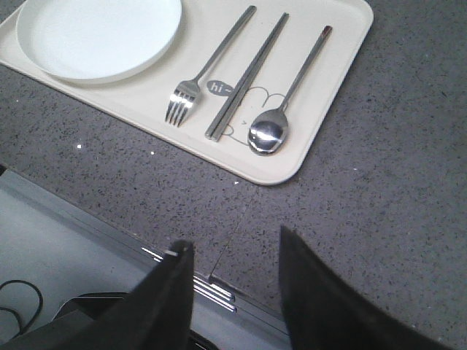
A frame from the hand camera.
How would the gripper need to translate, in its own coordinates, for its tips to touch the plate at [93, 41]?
16.2 centimeters left, 5.9 centimeters up, 33.5 centimeters forward.
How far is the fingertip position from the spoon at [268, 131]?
Approx. 24.5 centimeters.
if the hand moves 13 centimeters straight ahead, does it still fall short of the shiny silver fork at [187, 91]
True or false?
True.
